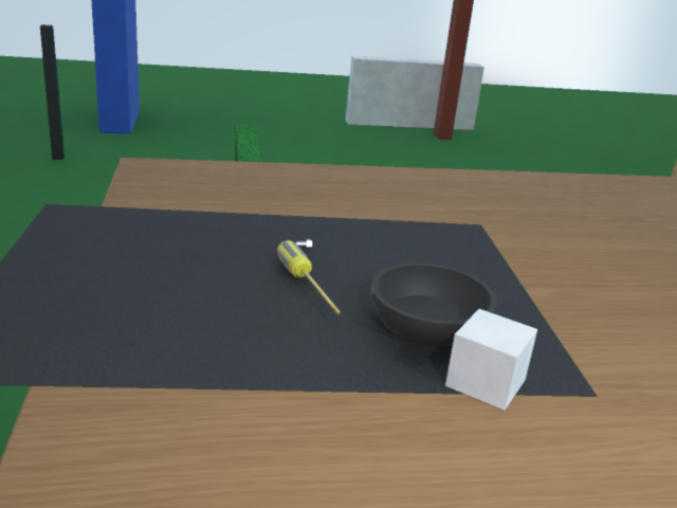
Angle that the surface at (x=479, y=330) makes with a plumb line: 90°
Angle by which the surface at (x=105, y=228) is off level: 0°
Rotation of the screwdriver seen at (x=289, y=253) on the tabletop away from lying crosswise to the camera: 66°
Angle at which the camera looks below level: 25°
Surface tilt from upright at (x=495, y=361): 0°
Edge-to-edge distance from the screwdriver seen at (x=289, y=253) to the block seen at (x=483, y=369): 10.2 cm
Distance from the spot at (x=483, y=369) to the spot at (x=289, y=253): 22.3 cm
